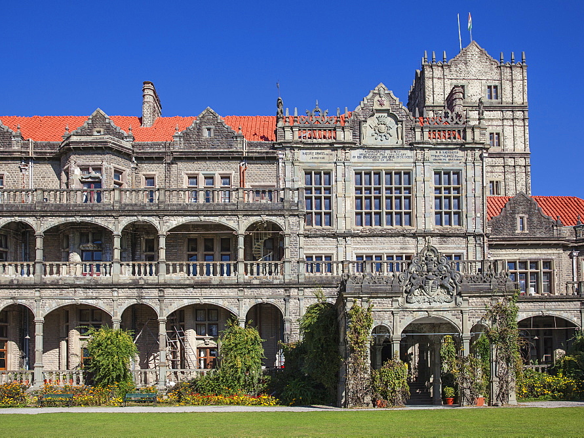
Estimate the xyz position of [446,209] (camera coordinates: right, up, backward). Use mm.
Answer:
(6921, 425, -36349)

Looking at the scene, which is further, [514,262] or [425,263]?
[514,262]

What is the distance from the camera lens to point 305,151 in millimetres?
36246

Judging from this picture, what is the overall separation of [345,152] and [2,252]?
51.4 ft

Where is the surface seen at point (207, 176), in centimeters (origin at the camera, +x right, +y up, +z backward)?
(-378, 192, -3644)

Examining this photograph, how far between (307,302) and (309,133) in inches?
315

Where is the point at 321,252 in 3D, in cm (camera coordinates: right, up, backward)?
(130, -148, -3571)

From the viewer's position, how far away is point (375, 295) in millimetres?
26353

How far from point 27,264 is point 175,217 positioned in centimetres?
654

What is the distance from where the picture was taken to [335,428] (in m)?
20.5

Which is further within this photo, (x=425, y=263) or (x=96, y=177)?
(x=96, y=177)

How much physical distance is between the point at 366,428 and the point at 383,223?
16677 mm

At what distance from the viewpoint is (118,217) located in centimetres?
3369

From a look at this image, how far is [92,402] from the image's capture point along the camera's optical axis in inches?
1140

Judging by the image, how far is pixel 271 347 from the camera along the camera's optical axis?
114ft

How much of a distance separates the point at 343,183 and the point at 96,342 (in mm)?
12709

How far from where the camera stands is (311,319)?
96.6 ft

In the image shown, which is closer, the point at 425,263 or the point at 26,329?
the point at 425,263

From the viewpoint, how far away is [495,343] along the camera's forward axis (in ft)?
87.0

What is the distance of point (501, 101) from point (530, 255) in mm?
15878

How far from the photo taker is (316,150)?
36305 millimetres
